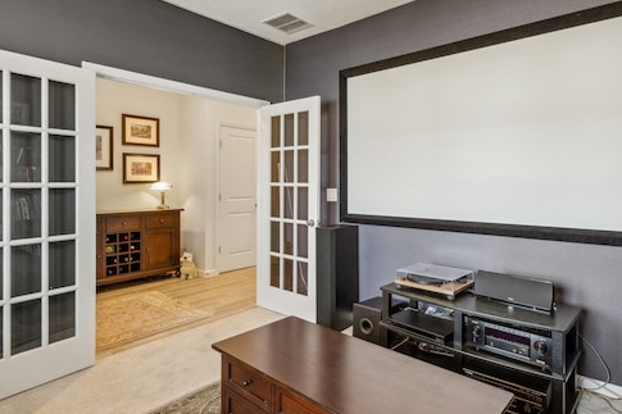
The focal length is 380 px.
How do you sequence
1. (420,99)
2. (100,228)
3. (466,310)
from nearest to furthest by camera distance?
(466,310), (420,99), (100,228)

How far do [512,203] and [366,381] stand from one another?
1652 mm

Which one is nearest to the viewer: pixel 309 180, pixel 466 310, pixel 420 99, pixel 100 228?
pixel 466 310

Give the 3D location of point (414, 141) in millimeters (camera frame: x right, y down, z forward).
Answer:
(865, -544, 3023)

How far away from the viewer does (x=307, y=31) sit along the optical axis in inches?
143

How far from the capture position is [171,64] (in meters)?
3.18

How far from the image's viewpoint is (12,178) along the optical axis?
2411mm

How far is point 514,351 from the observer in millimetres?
2100

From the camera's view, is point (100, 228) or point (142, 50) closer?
point (142, 50)

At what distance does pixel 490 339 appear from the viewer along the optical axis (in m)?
2.21

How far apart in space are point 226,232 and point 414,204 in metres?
3.19

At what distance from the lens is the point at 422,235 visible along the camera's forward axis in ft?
9.99

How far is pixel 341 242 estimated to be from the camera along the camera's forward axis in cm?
335

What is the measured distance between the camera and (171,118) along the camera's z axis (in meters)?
5.66

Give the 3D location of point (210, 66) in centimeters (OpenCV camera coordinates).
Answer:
(-90, -130, 344)

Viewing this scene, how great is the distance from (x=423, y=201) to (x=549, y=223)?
35.7 inches

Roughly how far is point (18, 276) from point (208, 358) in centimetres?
133

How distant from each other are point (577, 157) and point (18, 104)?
351cm

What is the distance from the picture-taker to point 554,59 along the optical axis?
2305 millimetres

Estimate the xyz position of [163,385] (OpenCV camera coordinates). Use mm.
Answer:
(-933, 1134, 2524)

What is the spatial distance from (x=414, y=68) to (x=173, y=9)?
2080mm

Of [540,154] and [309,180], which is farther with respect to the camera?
[309,180]
